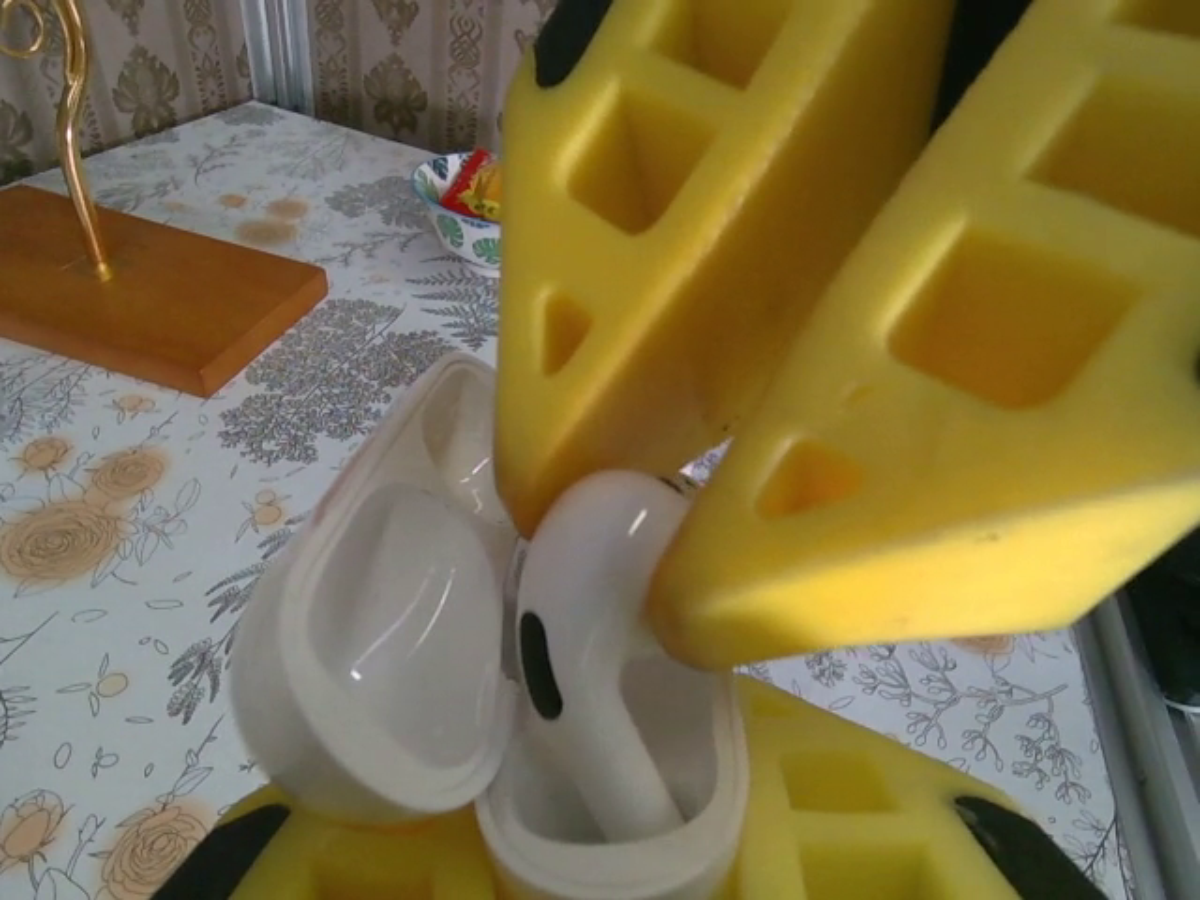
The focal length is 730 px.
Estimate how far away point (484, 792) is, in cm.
5.4
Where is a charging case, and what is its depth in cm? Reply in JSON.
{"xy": [381, 707], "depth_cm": 5.0}
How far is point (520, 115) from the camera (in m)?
0.06
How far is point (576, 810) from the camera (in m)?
0.06
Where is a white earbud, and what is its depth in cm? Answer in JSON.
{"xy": [597, 544], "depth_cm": 5.5}
